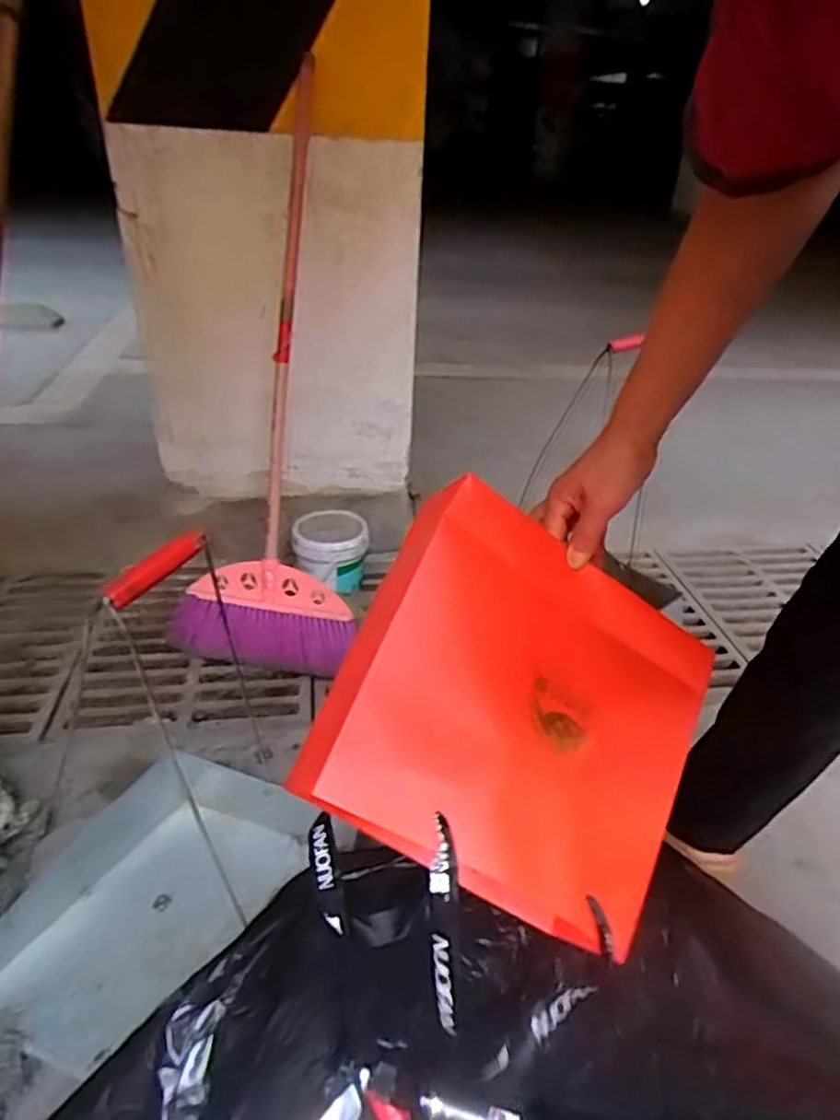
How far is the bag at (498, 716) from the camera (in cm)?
51.0
